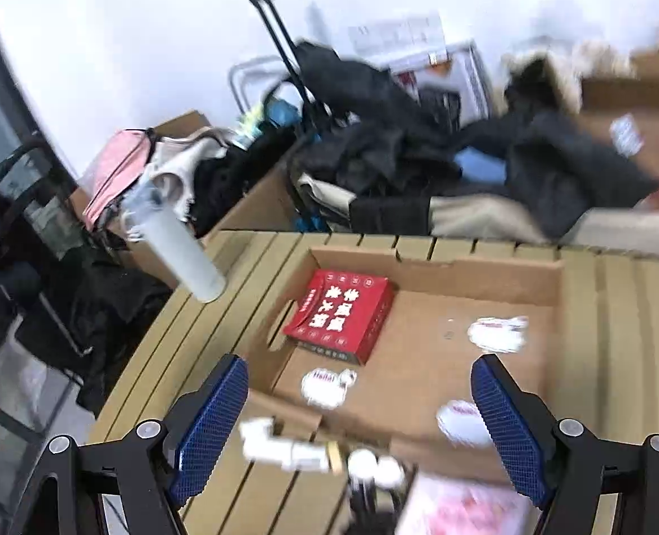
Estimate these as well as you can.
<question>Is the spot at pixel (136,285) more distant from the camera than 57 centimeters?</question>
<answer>yes</answer>
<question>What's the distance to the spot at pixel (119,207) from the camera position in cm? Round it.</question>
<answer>~117 centimeters</answer>
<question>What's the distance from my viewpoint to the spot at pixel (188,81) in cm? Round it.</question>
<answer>~112 centimeters</answer>
